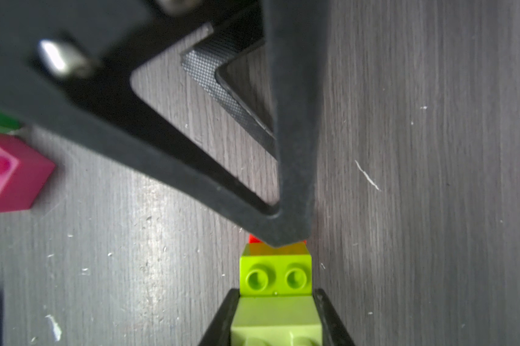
The green brick @ <277, 329> sits 3 inches from the camera.
